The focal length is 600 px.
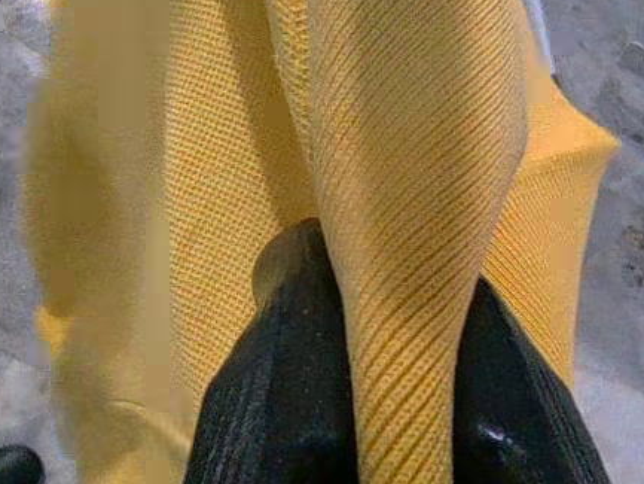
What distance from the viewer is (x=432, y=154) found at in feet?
0.21

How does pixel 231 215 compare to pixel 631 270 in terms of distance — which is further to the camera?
pixel 631 270

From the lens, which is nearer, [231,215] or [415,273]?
[415,273]

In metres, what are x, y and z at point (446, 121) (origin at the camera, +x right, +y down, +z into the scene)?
(0.013, -0.013, 0.064)

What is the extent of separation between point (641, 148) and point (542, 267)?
106.0 cm

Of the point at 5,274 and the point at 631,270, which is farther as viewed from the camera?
the point at 631,270

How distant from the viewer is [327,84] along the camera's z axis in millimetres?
66

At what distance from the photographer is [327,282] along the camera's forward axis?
6.5cm

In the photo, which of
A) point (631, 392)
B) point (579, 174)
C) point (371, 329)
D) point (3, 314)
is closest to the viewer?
point (371, 329)

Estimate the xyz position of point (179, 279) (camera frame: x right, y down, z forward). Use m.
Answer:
(-0.024, 0.006, 0.105)

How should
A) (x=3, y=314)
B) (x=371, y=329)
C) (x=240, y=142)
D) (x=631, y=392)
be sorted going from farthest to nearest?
1. (x=631, y=392)
2. (x=3, y=314)
3. (x=240, y=142)
4. (x=371, y=329)

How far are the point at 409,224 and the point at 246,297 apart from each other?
4.4 cm

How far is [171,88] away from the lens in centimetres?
10.6

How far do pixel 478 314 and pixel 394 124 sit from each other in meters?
0.02

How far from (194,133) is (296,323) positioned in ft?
0.17

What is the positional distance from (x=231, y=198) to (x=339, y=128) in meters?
0.04

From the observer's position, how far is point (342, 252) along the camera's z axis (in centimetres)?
6.4

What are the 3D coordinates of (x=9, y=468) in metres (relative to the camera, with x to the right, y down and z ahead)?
(-0.318, 0.230, 0.622)

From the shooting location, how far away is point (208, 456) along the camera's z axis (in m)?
0.06

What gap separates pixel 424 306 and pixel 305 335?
1.2 centimetres

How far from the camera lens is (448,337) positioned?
2.38 inches

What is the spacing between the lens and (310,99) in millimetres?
71

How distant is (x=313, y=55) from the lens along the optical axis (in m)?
0.07
